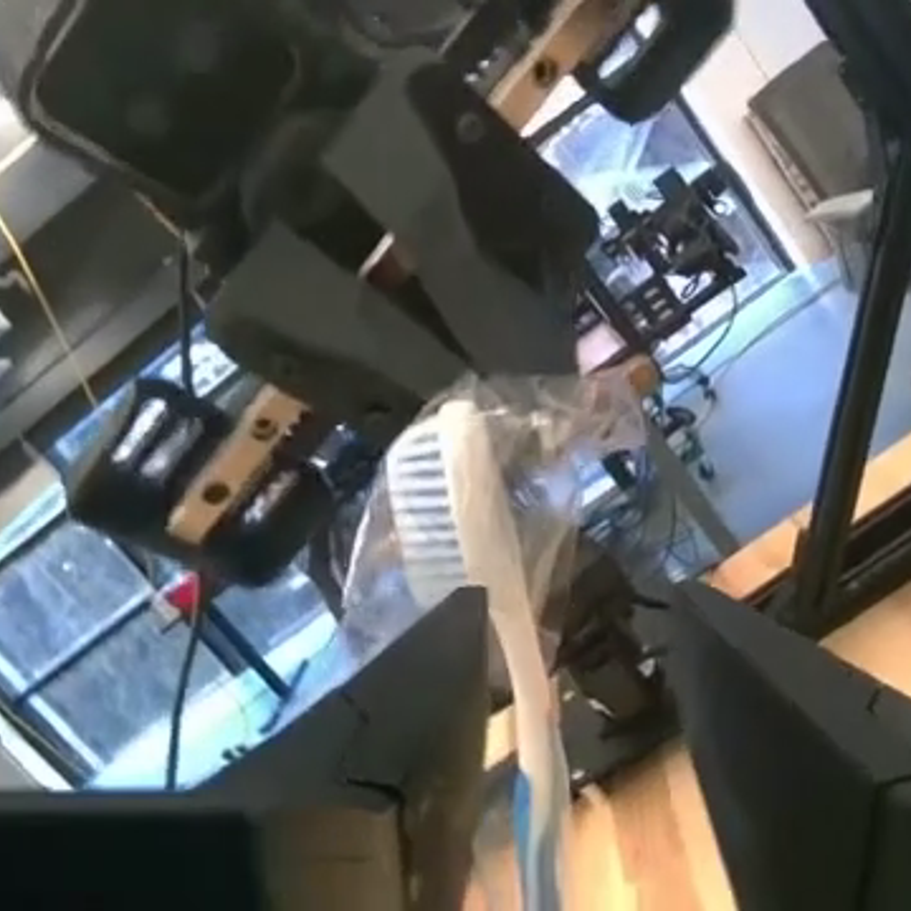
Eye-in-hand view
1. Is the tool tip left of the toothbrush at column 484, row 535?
no
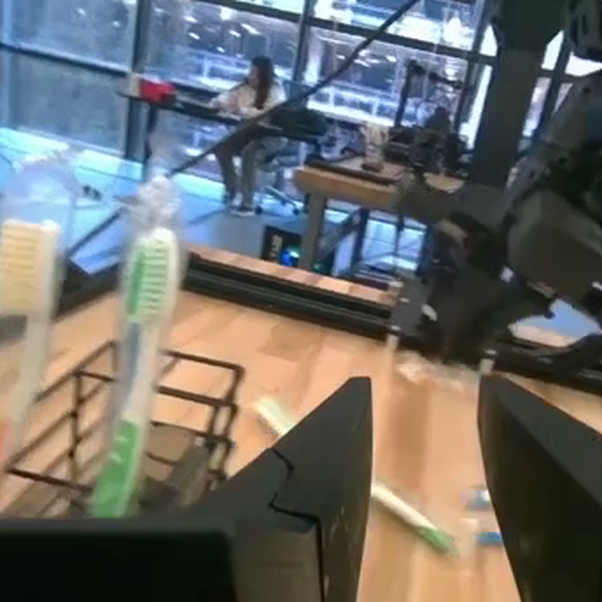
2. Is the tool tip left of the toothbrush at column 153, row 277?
no
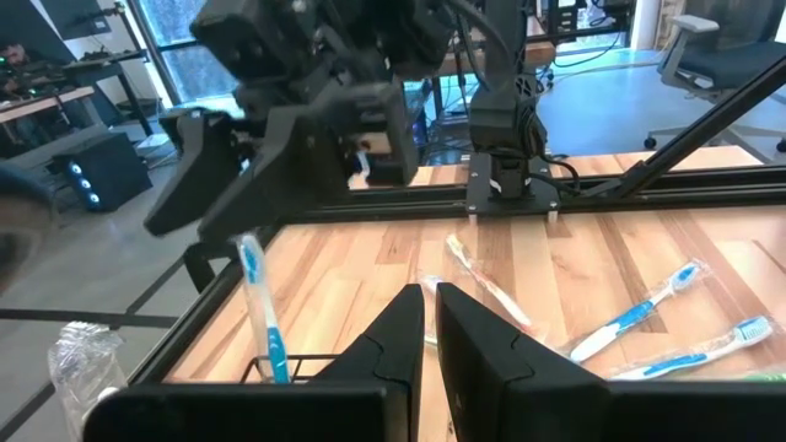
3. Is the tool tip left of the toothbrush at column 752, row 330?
yes
